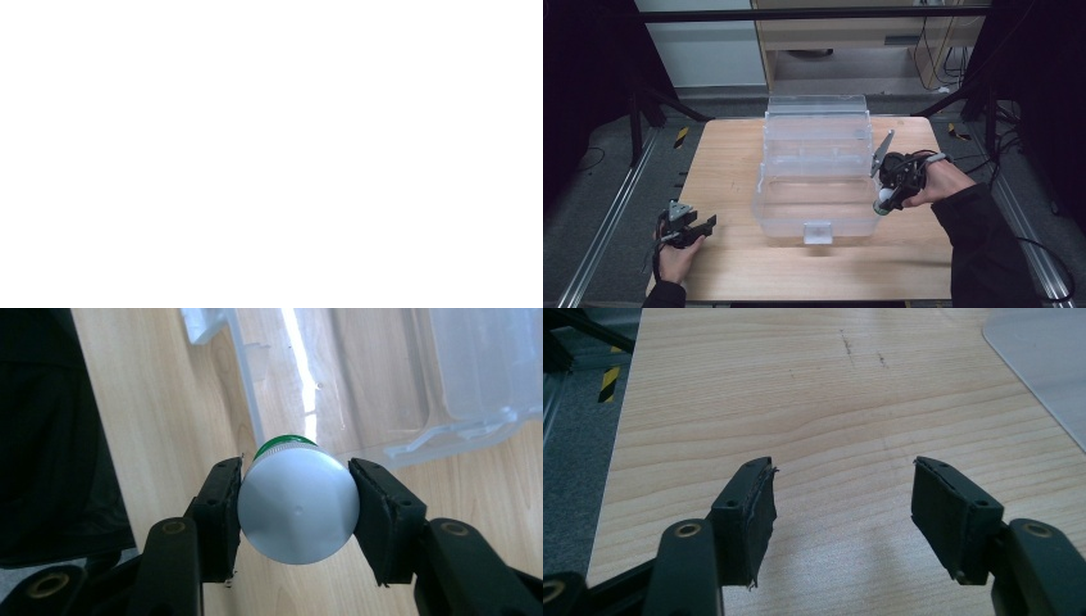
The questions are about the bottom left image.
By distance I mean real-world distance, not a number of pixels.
What is the distance between the point at (506, 463) and the point at (416, 339), measured point to point?
16.3 centimeters

How much farther away does the point at (111, 537) sit than the point at (501, 475)?
15.0 centimeters

what depth is the point at (533, 496) at
29.7 centimeters

How much distance separates the camera from the point at (282, 593)?
29.2 centimeters

